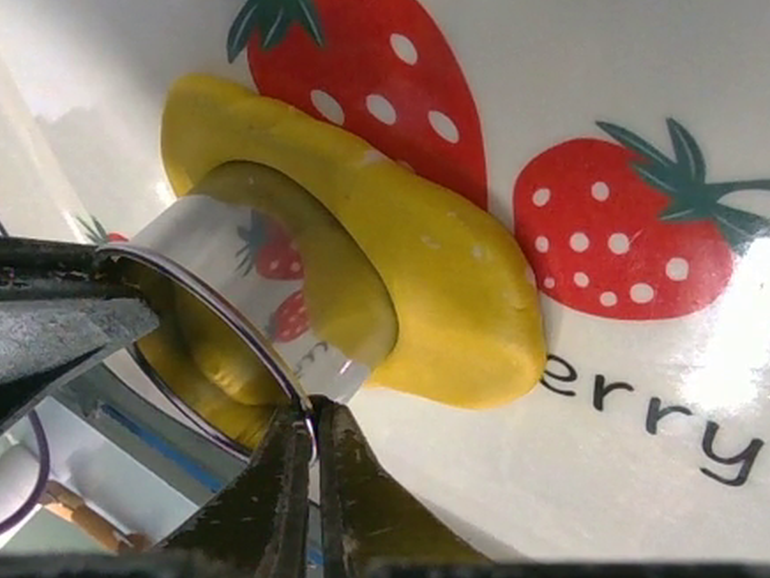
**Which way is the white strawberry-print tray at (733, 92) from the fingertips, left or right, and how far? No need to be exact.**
Right by 5 cm.

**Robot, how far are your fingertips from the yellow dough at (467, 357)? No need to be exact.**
3 cm.

